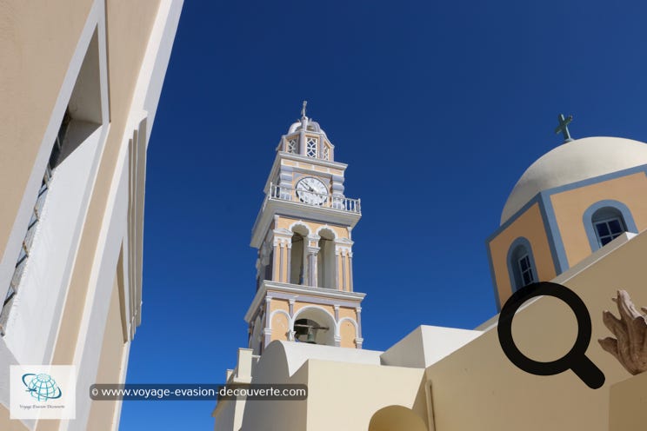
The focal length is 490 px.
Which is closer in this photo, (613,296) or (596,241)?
(613,296)

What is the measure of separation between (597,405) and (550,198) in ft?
19.3

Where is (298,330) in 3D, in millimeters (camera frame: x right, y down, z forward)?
(-791, 3679, 15797)

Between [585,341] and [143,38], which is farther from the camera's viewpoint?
[585,341]

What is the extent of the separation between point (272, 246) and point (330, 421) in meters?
10.1

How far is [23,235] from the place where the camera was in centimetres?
140

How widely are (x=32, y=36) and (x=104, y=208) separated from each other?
161 centimetres

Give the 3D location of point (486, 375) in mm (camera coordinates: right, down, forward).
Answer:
(1867, 1837, 5664)

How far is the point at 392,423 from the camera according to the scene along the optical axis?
725cm

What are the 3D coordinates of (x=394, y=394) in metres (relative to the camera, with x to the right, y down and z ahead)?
(0.95, 2.40, 6.64)

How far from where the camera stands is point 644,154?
9.66 metres

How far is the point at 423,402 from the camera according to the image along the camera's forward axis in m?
6.77

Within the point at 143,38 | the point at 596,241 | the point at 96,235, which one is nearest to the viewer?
the point at 96,235

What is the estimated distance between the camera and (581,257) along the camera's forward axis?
28.3 ft

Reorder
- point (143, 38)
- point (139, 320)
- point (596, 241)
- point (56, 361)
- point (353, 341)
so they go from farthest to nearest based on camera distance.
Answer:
point (353, 341) > point (596, 241) > point (139, 320) > point (143, 38) > point (56, 361)

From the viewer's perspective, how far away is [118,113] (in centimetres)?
280

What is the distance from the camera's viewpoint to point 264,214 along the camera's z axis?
16.9 m

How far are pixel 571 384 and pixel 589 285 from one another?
0.91m

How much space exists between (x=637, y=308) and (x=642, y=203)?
5689 millimetres

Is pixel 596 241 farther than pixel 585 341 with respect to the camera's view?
Yes

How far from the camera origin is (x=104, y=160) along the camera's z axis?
250 centimetres

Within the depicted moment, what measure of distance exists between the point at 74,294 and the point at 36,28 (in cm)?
132

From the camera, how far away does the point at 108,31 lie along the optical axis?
2143 millimetres
